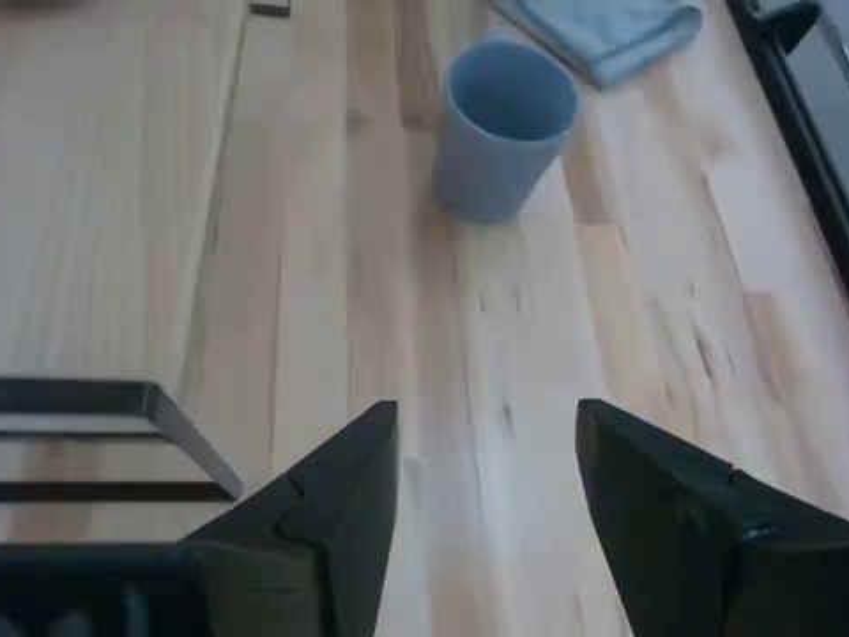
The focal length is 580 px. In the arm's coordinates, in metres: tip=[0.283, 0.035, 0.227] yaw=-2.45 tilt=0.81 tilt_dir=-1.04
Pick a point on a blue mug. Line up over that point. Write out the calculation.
Blue mug: at (508, 89)
Where the gripper would land: (378, 532)
Error right in the image ≈ 0.071 m
Error up in the image ≈ 0.287 m
Image right, in the arm's axes = (cos(yaw), sin(yaw)) = (cos(-2.45), sin(-2.45)) = (-0.770, -0.638)
Image up, in the arm's axes = (-sin(yaw), cos(yaw)) = (0.638, -0.770)
Move = error right · image right + error up · image up = 0.071 · (-0.770, -0.638) + 0.287 · (0.638, -0.770) = (0.128, -0.266) m
New position = tip + move = (0.283, 0.035) + (0.128, -0.266) = (0.411, -0.231) m
Length of the move = √(0.128² + (-0.266)²) = 0.295 m
Already lined up (within 0.02 m)? 0.295 ≥ 0.02, so no
